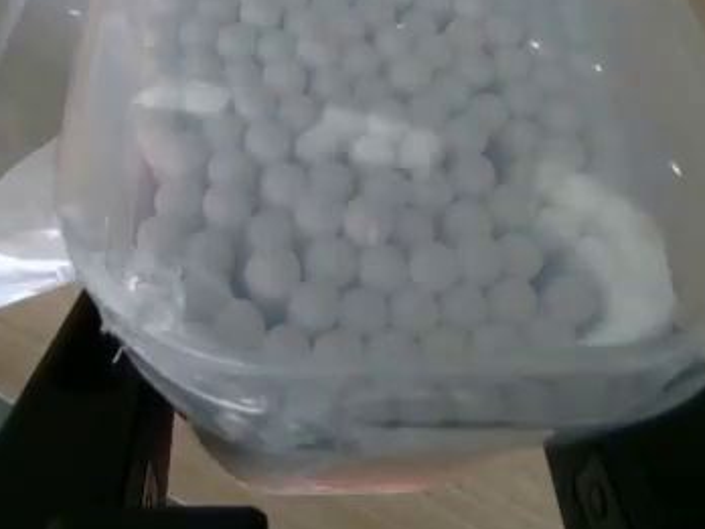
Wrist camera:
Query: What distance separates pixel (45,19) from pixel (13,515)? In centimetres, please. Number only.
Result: 35.7
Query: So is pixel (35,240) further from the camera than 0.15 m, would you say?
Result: yes
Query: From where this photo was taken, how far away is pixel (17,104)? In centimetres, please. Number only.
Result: 34.5
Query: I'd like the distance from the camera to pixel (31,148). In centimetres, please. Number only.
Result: 34.6
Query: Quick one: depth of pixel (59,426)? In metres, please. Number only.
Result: 0.075
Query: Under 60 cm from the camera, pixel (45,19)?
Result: yes
